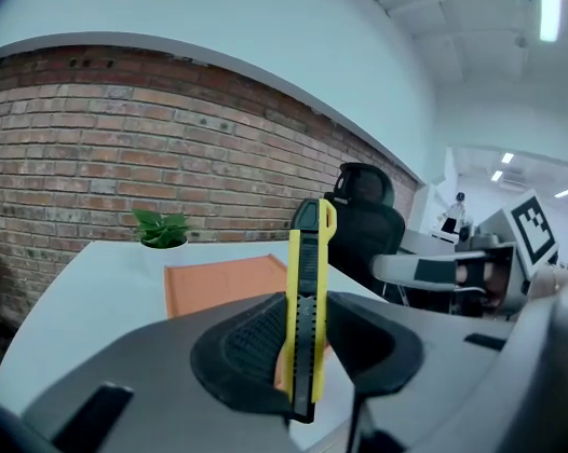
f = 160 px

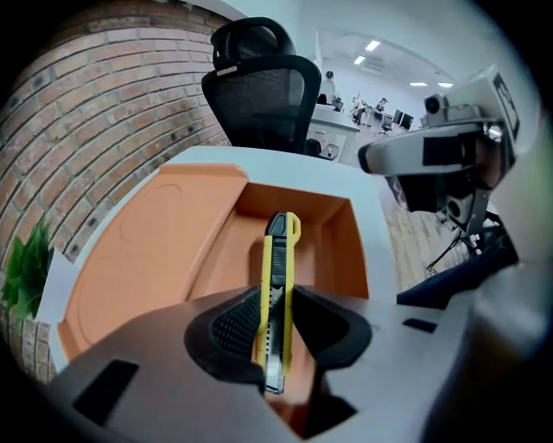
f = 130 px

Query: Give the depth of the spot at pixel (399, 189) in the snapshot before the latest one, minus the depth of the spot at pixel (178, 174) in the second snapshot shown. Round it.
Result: 141 centimetres.
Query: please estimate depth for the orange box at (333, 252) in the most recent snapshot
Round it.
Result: 15 centimetres.
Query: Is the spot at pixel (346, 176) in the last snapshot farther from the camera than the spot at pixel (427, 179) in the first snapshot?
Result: No.
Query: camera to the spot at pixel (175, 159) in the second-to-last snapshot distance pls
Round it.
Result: 56 centimetres.
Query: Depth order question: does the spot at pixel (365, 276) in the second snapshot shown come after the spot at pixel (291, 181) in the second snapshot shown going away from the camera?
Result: No.
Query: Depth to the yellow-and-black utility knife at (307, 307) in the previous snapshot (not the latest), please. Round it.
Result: 10 centimetres.
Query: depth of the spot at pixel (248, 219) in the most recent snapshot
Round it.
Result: 18 centimetres.
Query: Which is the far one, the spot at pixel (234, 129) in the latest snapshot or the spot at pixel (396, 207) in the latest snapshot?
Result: The spot at pixel (396, 207) in the latest snapshot.
